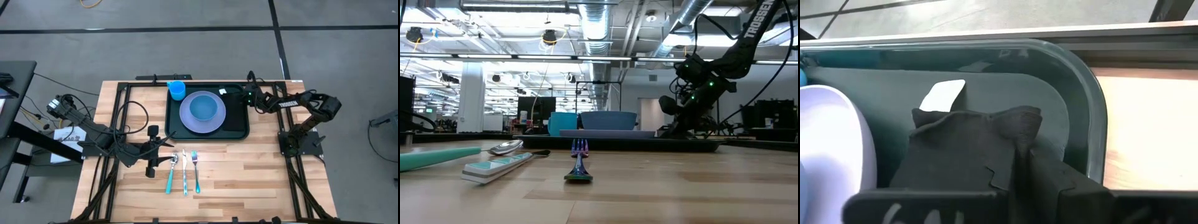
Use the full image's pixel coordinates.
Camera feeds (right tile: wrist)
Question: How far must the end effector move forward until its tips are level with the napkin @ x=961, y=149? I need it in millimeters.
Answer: 12

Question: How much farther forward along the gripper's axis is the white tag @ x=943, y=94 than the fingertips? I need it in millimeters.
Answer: 86

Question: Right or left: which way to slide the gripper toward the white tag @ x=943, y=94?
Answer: left

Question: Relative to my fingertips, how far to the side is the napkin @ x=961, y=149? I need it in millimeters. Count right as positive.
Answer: -34

